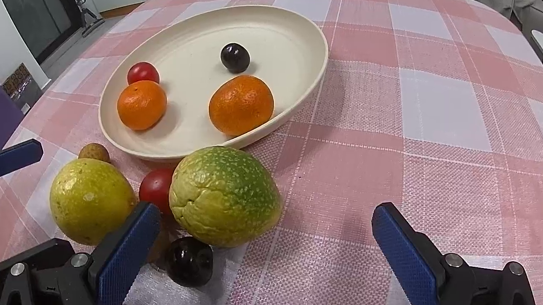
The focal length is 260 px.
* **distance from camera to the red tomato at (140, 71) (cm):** 19.9
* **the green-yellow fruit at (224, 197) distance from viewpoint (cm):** 9.9
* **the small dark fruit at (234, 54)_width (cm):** 2.6
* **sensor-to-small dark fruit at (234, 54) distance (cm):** 20.2
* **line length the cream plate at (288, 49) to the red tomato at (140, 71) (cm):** 13.1
